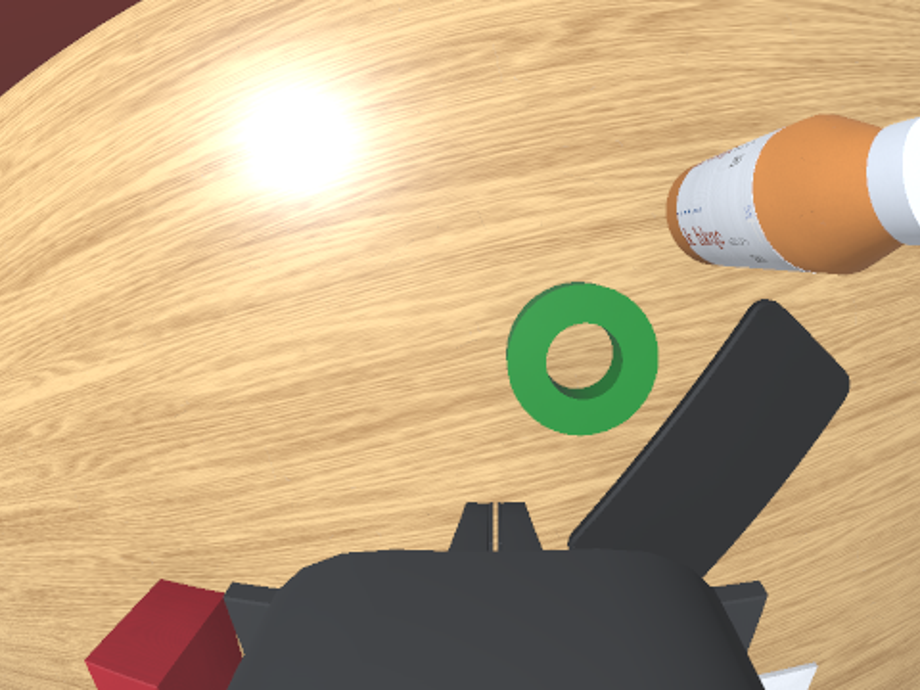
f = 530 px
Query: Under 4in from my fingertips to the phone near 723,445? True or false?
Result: False
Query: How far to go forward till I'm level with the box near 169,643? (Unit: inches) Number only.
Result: 1.2
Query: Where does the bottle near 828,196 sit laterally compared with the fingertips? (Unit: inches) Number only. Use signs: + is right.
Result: 3.3
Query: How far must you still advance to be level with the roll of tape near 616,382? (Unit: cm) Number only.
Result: 7.6
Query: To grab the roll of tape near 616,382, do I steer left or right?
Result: right
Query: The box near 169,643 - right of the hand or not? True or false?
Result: False
